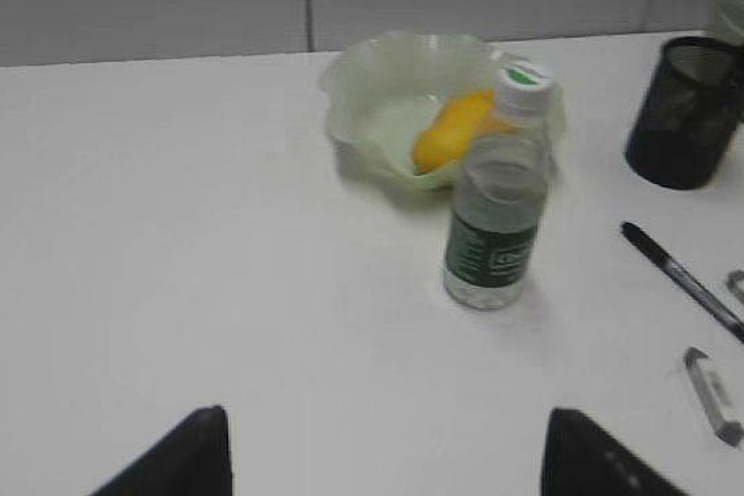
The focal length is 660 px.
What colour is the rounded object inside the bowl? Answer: Yellow-orange
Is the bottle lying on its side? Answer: No, the bottle is standing upright.
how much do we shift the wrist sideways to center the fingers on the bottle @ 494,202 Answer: Right: 7.0 centimetres
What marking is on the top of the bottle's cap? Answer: There is a green mark on top of the white cap.
